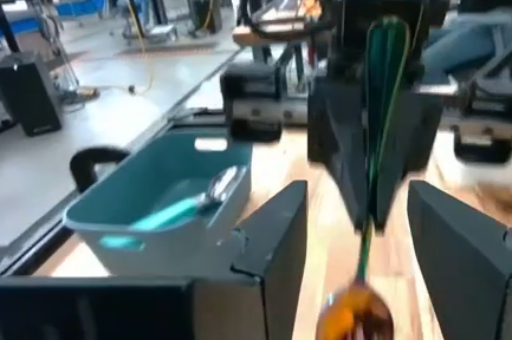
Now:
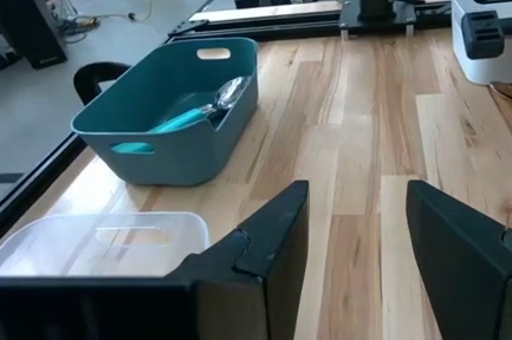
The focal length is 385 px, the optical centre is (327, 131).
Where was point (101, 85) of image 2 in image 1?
[97, 170]
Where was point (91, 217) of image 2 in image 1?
hidden
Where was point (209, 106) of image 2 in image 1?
[203, 197]
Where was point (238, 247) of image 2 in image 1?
on the gripper
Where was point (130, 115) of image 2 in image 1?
[123, 204]
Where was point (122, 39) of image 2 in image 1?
[119, 111]
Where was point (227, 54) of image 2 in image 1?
[224, 146]
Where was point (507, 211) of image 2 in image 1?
hidden
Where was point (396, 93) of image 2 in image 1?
hidden
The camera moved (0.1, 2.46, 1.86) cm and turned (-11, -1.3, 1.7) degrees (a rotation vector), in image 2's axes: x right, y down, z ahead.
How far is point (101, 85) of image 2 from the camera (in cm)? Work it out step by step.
Same point in image 1: (97, 170)
Lens distortion: small
With the camera's turn undone = (97, 170) rotated by (11, 1.3, -1.7) degrees = (109, 102)
Shift in y = 102 - 85 = 17 px
Pixels from centre = 102 - 131 = -29 px
Depth = (focal length * move down - pixels from centre * move ahead) / shift = (385 * 2.46 - (-29) * 1.86) / 17 = (947.1 - (-53.94)) / 17 = 1001.04 / 17 = 58.9 cm
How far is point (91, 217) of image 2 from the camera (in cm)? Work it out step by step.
Same point in image 1: hidden, so can't triangulate
Estimated depth ≈ 37.1 cm
